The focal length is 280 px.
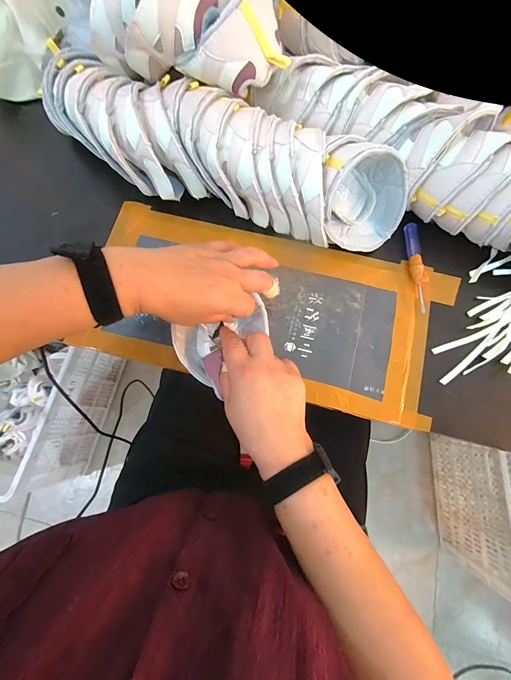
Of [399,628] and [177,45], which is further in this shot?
[177,45]

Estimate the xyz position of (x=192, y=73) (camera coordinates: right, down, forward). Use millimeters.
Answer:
(-69, -291, 301)

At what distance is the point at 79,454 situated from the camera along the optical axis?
3.036ft

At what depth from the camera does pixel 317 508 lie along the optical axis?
23.7cm

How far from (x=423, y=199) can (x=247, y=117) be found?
0.227 meters

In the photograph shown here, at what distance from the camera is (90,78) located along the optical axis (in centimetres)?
32.2

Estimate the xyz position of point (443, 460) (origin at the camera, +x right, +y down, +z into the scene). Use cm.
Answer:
(65.4, 42.0, 96.9)

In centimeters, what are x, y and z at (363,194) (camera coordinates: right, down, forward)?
(13.9, -18.7, 35.5)

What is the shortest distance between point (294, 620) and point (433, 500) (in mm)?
1045

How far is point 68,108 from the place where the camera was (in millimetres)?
331

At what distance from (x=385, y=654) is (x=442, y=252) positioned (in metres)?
0.414

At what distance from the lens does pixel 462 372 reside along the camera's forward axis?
1.070 ft

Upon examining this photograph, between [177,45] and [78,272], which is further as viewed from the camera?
[177,45]

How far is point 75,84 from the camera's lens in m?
0.321

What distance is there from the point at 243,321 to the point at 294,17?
0.349 meters

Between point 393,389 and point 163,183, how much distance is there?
1.255 feet

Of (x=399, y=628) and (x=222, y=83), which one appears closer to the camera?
(x=399, y=628)

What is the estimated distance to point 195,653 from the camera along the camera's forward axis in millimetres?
159

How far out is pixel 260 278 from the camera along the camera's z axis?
0.953 feet

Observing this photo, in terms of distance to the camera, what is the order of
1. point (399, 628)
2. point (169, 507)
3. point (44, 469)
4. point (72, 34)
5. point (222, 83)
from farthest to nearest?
point (44, 469)
point (72, 34)
point (222, 83)
point (169, 507)
point (399, 628)

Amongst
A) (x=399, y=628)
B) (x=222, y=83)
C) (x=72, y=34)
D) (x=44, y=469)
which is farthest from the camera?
(x=44, y=469)

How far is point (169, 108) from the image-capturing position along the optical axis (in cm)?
31.1

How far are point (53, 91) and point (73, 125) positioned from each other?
0.038 m
